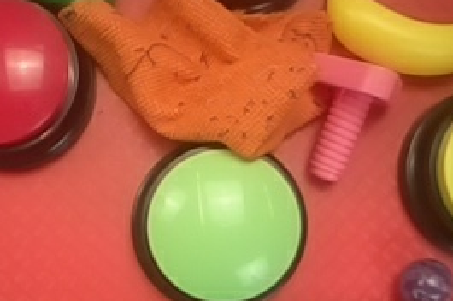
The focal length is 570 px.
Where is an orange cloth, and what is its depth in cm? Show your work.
Position in the image: (202, 62)
Endpoints: (67, 26), (322, 96)
Size in the image = √((322 - 67)² + (96 - 26)²) = 264 px
True size ≈ 12.8 cm
Depth = focal length × true size / size in the image = 570 × 12.8 / 264 = 27.6 cm
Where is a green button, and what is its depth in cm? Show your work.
Position in the image: (221, 224)
Endpoints: (134, 215), (302, 247)
Size in the image = √((302 - 134)² + (247 - 215)²) = 171 px
True size ≈ 7.9 cm
Depth = focal length × true size / size in the image = 570 × 7.9 / 171 = 26.3 cm
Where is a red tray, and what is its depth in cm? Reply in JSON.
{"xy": [0, 300], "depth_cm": 28.1}
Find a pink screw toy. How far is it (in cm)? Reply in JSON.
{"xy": [349, 113], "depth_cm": 26.4}
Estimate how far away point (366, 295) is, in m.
0.287
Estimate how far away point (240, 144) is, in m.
0.244
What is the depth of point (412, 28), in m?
0.268
